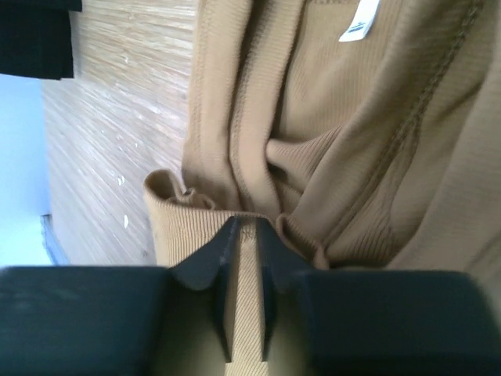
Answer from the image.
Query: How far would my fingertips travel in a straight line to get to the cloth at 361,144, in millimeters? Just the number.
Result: 67
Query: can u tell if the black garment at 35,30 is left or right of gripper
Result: left
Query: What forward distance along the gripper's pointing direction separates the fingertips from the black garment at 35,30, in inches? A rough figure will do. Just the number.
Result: 9
